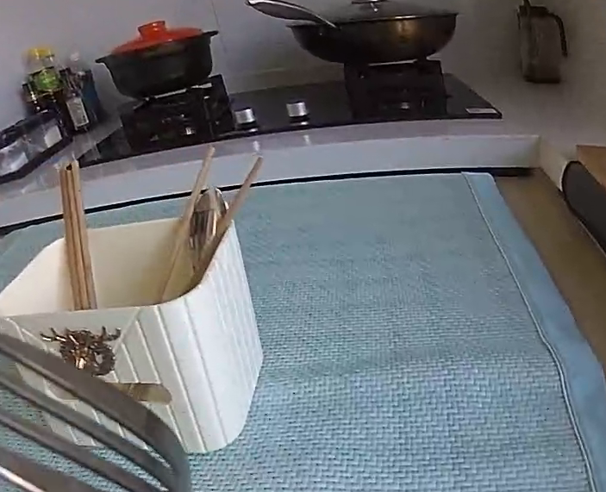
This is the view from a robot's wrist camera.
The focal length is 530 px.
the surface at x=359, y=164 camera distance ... 75 cm
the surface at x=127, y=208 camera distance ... 79 cm
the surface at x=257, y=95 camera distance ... 117 cm
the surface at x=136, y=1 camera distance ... 119 cm
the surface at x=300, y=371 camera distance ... 41 cm
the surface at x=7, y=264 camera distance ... 71 cm
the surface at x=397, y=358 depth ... 41 cm
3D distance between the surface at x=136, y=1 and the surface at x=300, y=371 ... 114 cm
